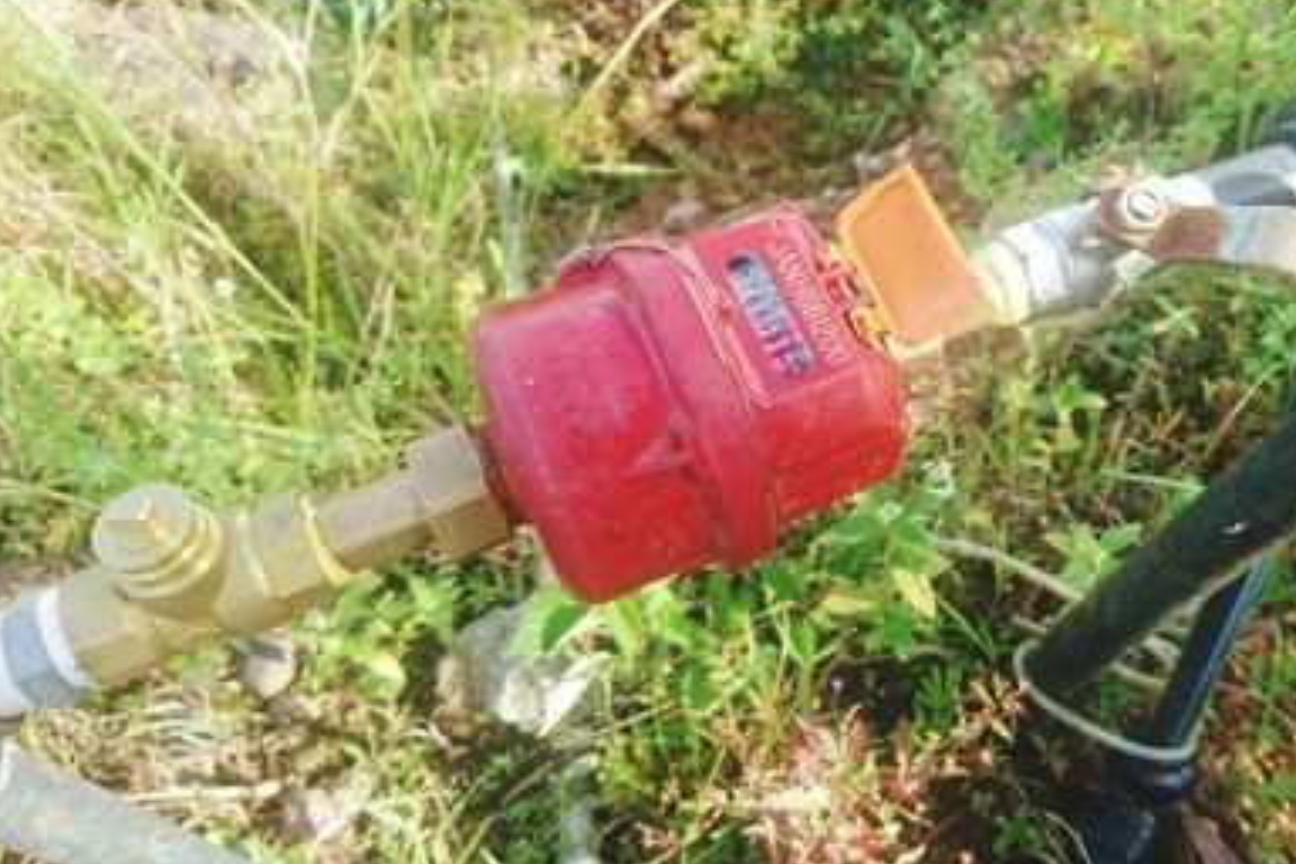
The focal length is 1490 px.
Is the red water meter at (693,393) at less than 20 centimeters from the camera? nope
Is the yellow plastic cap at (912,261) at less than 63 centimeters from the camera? yep
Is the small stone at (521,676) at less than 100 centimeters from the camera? yep
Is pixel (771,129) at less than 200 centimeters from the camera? yep
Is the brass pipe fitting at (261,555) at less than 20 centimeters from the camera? nope
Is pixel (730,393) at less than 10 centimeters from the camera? nope
